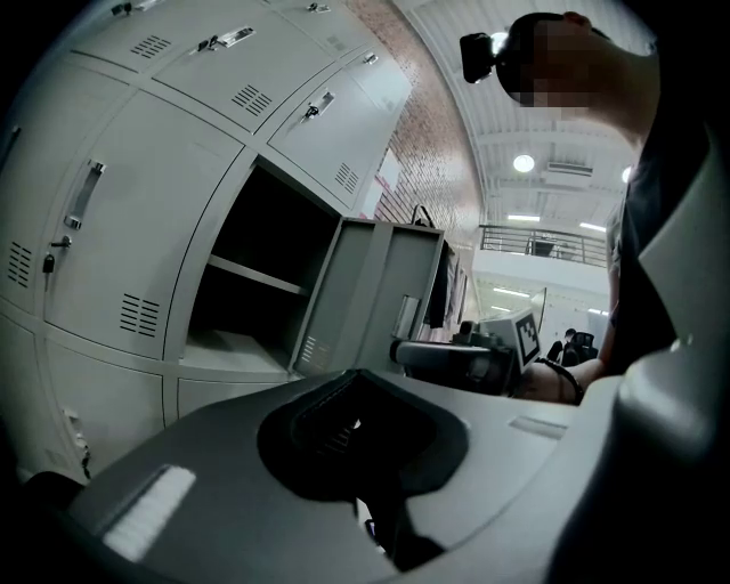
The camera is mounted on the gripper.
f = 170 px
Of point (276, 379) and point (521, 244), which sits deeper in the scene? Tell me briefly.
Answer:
Ranking point (276, 379) and point (521, 244) by depth, the farther comes out as point (521, 244).
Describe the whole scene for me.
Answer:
This is a wide, fisheye view of an indoor space with a bank of grey metal lockers along the left, one of them standing open. A person with a device strapped to their head is on the right, with their face blurred out. Behind them are a brick wall, a white ceiling with lights and an upper level with a railing.
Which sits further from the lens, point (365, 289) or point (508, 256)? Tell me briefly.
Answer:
Of the two, point (508, 256) and point (365, 289), the farther is point (508, 256).
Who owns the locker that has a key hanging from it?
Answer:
Can't tell from the photo
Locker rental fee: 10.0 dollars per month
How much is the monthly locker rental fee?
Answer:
The locker rental fee is 10.0 dollars per month.
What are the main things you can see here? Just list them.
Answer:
Lockers, a person, a brick wall, ceiling lights, a railing
